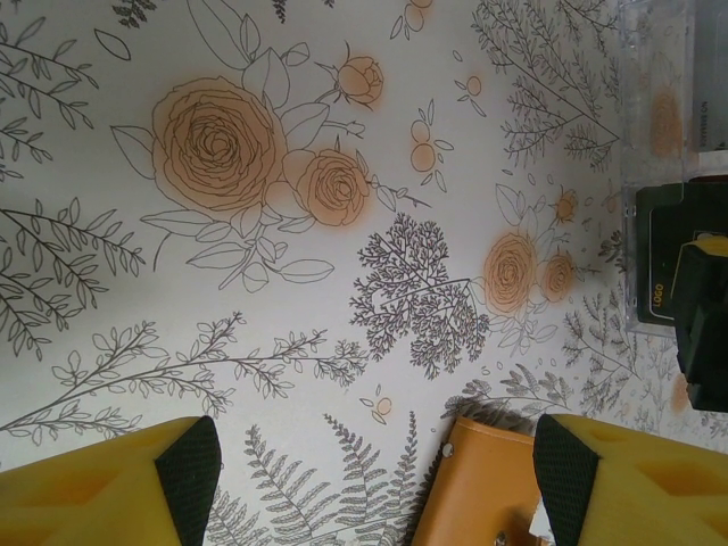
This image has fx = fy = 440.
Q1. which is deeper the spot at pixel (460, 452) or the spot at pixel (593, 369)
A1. the spot at pixel (593, 369)

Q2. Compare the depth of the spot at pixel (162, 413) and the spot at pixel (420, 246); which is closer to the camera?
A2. the spot at pixel (162, 413)

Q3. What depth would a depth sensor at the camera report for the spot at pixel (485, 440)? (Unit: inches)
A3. 7.9 inches

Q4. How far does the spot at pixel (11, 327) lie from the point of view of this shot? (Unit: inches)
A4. 4.3 inches

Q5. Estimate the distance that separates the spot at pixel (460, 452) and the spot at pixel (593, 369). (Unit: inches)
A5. 5.1 inches

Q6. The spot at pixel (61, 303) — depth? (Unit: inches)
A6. 4.5 inches

